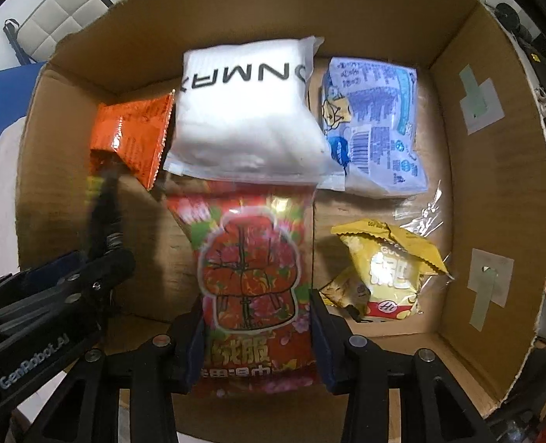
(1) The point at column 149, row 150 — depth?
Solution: The point at column 149, row 150 sits about 15.7 cm away.
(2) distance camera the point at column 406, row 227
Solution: The point at column 406, row 227 sits about 16.0 cm away.
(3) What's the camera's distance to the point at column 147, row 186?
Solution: Somewhere near 15.8 cm.
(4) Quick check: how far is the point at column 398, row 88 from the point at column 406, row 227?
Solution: Approximately 9.9 cm.
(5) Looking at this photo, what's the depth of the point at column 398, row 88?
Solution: It's 11.6 cm away.
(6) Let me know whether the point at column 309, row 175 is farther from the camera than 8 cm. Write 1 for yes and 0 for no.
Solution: 1
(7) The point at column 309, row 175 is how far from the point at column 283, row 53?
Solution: roughly 7.8 cm
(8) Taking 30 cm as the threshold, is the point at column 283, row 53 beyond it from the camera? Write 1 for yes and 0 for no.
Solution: 0
